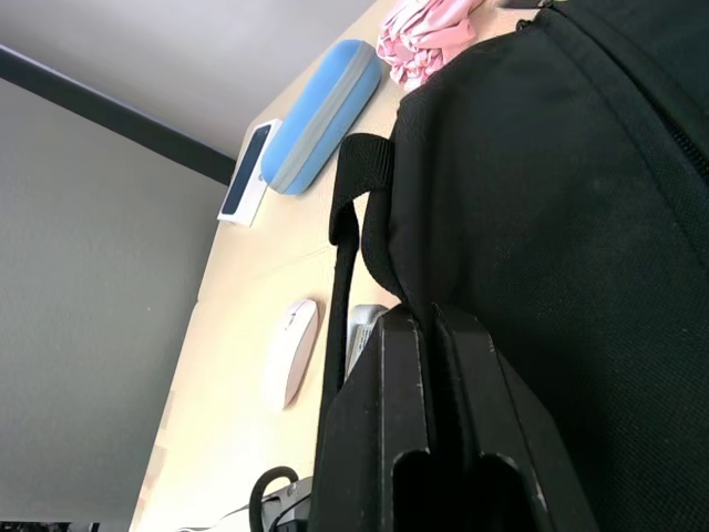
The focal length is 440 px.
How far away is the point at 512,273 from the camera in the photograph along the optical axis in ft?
0.37

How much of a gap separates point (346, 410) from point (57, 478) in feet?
2.38

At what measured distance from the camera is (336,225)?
0.12 metres

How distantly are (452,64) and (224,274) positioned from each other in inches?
21.70

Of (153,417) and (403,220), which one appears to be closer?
(403,220)

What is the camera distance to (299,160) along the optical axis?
1.590 ft

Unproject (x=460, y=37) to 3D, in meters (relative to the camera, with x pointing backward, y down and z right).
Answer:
(-0.364, -0.195, 0.091)

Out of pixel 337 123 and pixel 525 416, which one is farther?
pixel 337 123

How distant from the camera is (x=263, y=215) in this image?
0.61 meters

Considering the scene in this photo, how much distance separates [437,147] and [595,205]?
0.154 ft

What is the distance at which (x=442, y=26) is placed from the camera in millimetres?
358

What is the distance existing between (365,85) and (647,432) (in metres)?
0.44

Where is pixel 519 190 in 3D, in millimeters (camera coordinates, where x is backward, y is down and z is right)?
(-124, -22, 48)

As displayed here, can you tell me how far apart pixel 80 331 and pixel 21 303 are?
0.279 feet

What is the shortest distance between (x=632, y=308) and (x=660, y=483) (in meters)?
0.04

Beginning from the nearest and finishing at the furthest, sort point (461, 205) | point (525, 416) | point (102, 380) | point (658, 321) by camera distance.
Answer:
point (525, 416) → point (658, 321) → point (461, 205) → point (102, 380)

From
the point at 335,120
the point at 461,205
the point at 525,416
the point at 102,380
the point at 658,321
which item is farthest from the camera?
the point at 102,380

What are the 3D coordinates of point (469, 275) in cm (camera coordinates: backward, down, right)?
(-11.5, 0.2, 3.1)

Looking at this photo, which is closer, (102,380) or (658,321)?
(658,321)

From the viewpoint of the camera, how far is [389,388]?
2.60 inches

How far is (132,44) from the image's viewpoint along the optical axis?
892 millimetres

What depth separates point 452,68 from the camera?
0.509 ft

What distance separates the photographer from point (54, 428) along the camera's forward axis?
0.61 m
